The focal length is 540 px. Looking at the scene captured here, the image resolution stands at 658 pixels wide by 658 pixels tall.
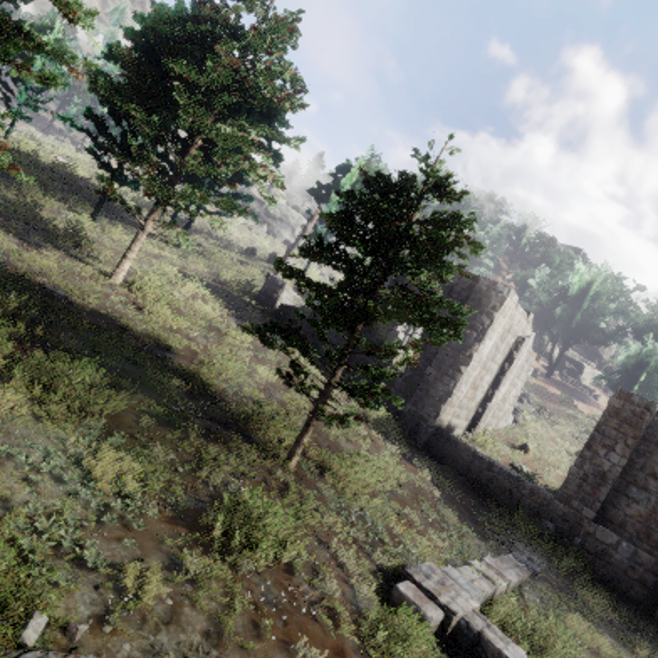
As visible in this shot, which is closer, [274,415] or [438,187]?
[438,187]

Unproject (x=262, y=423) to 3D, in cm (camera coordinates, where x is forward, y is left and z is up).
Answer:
(1385, 171, -248)

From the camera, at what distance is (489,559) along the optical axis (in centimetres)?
1350

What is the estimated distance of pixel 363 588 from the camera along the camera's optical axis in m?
9.25

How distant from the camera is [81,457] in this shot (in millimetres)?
8782

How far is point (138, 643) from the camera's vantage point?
20.7 feet

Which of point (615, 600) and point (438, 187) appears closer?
point (438, 187)

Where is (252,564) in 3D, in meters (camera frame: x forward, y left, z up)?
(8.30, 1.19, -3.71)

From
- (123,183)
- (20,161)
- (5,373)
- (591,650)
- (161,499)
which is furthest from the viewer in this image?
(20,161)

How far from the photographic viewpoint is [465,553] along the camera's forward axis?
549 inches

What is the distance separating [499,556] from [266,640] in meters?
9.87

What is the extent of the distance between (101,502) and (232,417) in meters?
5.01

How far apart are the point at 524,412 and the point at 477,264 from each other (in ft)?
140

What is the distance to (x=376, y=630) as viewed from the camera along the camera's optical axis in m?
8.52

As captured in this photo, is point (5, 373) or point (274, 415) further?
point (274, 415)

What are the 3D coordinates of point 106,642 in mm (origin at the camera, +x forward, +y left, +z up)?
(6158, 2589, -3657)

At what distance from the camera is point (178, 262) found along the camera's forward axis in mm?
25900

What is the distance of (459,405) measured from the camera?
22447 millimetres

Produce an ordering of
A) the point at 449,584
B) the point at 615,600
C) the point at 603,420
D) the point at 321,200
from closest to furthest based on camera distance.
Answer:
the point at 449,584 < the point at 615,600 < the point at 603,420 < the point at 321,200

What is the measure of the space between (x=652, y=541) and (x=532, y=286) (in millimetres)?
63622

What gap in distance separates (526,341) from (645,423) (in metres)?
7.81

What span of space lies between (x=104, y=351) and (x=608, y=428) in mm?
15624

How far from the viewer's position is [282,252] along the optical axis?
162 ft
